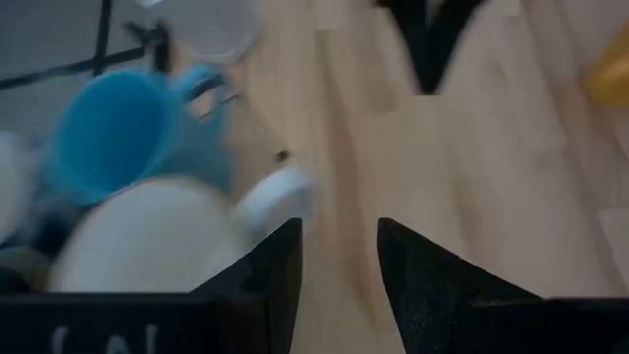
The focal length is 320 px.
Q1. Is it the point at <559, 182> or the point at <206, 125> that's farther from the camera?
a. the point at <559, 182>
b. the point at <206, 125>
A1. a.

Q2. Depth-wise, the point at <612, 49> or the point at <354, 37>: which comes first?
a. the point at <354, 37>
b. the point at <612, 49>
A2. b.

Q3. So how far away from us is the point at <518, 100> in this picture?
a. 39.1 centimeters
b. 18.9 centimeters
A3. a.

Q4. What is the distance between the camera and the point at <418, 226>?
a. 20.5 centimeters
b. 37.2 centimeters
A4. b.

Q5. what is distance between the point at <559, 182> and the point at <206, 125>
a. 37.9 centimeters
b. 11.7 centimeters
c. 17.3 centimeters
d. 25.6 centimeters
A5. a.

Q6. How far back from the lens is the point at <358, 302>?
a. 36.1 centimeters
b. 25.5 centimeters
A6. a.

